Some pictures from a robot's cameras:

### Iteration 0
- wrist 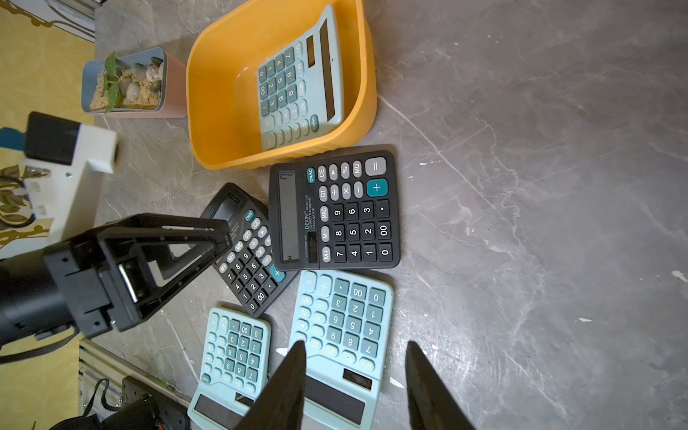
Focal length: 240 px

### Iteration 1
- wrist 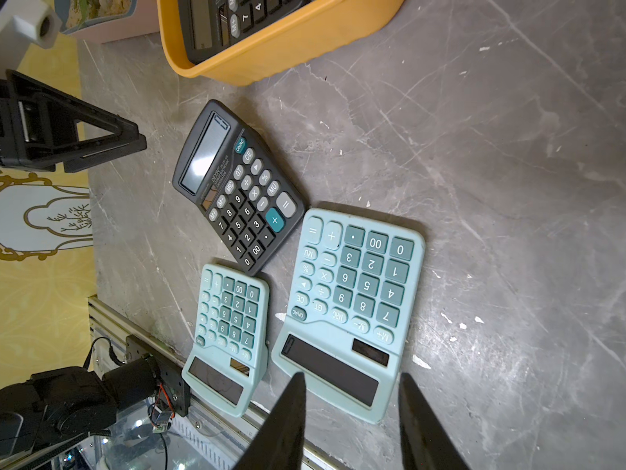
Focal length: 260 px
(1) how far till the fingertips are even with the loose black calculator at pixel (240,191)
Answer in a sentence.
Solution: The fingertips would draw even with the loose black calculator at pixel (240,191) after a forward move of 21.7 cm.
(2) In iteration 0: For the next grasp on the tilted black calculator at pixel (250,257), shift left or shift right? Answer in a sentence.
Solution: To grasp the tilted black calculator at pixel (250,257), the jaws have to slide left.
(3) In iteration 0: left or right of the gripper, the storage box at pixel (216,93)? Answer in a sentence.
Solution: Relative to my fingers, the storage box at pixel (216,93) is on my left.
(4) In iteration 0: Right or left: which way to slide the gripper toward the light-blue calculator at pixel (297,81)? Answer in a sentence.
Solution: In the photo, the light-blue calculator at pixel (297,81) is found to the left of the gripper.
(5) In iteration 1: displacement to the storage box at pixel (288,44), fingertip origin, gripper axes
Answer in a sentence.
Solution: The end effector reaches the storage box at pixel (288,44) with its fingertips after moving 4.8 cm left, 12.2 cm up and 18.8 cm forward.
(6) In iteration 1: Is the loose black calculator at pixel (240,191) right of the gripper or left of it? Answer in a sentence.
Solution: To line up with the loose black calculator at pixel (240,191), the gripper must shift left.
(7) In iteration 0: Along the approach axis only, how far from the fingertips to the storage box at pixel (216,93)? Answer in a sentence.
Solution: Along the tool axis, the storage box at pixel (216,93) sits beyond the tool tip by 30.9 cm.
